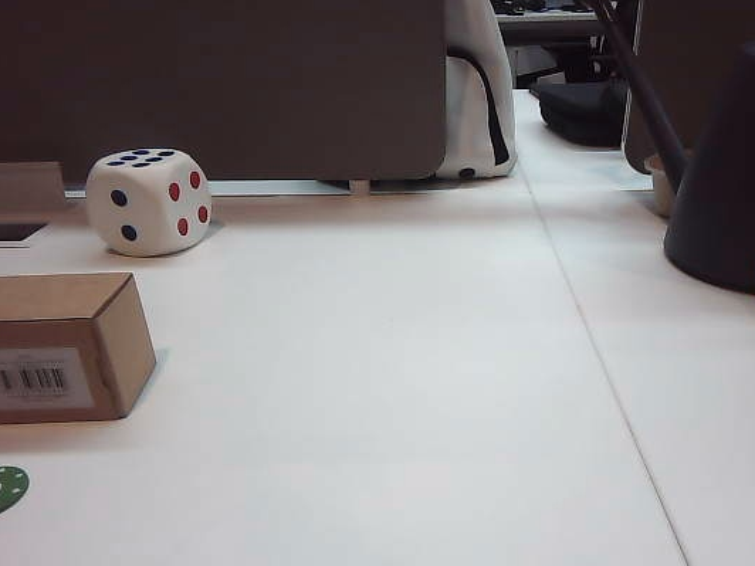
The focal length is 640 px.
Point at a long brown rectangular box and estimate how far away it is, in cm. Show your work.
Location: (63, 346)
Edge pixels: (60, 276), (64, 420)
Size in the image = √((64 − 60)² + (420 − 276)²) = 144 px
Real size ≈ 8.8 cm
Distance from the camera = focal length × real size ÷ size in the image = 640 × 8.8 ÷ 144 = 39.1 cm
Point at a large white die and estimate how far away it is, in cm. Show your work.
Location: (148, 196)
Edge pixels: (148, 149), (148, 256)
Size in the image = 256 − 149 = 107 px
Real size ≈ 10.2 cm
Distance from the camera = focal length × real size ÷ size in the image = 640 × 10.2 ÷ 107 = 61.0 cm
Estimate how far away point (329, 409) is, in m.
0.389
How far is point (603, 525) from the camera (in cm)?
30.5
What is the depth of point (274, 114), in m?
0.698
